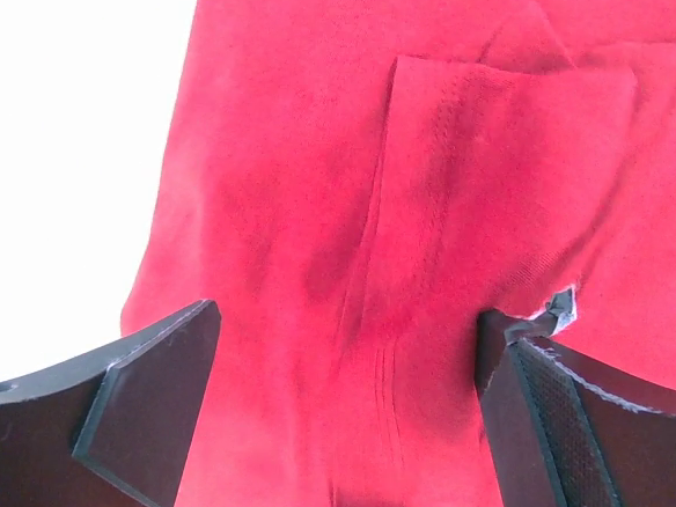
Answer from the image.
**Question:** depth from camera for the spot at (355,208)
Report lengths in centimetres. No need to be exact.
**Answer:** It's about 15 cm away.

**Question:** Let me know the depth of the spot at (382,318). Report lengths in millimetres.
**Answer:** It's 152 mm away.

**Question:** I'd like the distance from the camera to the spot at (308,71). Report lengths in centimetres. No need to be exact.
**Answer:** Roughly 15 cm.

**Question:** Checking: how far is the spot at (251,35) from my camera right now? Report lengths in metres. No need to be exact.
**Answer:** It's roughly 0.15 m from the lens.

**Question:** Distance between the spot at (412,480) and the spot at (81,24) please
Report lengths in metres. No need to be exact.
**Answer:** Straight line: 0.22 m.

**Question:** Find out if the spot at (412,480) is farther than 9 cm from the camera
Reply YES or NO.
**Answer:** YES

